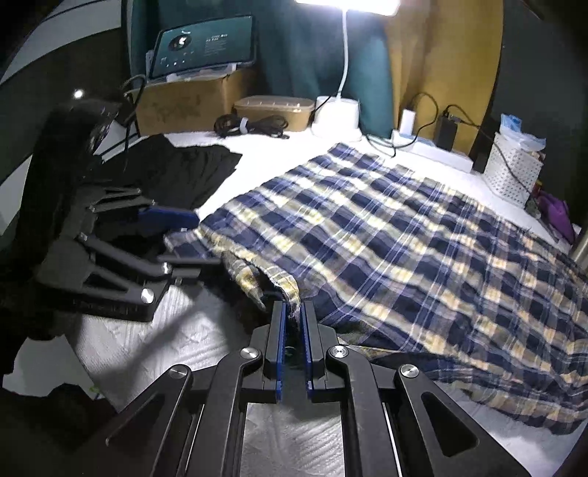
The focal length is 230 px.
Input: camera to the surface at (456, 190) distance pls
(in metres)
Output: Roughly 0.232 metres.
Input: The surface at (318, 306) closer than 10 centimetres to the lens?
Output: No.
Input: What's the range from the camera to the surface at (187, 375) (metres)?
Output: Roughly 0.061 metres.
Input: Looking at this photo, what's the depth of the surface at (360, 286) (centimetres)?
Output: Roughly 15.8 centimetres.
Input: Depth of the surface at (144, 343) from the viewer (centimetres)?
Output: Roughly 13.3 centimetres.
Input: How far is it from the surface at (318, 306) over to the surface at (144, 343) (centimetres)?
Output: Roughly 13.1 centimetres.
